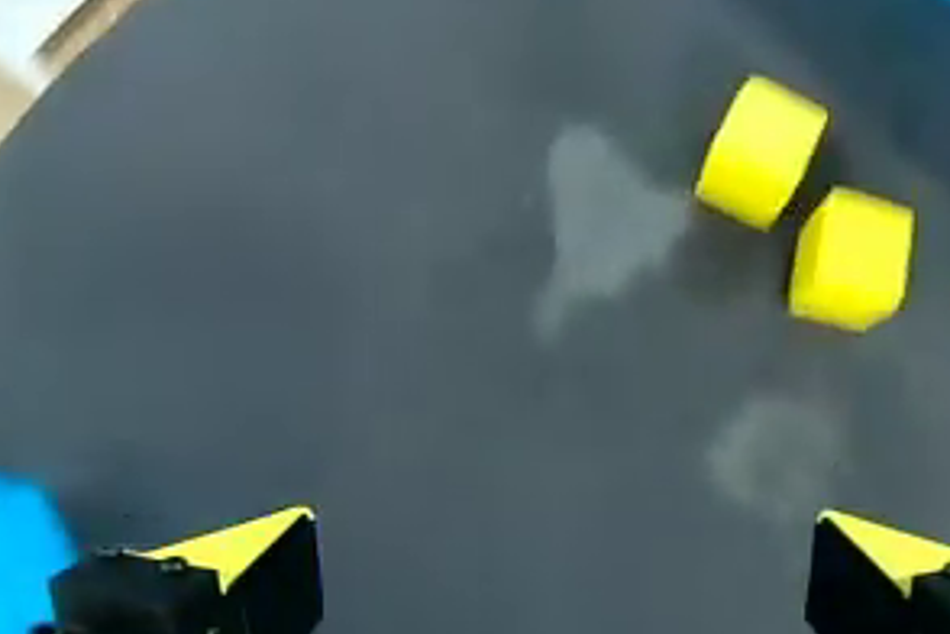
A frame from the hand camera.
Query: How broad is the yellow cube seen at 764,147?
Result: About 0.030 metres.
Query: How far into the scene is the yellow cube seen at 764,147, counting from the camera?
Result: Depth: 0.209 metres.
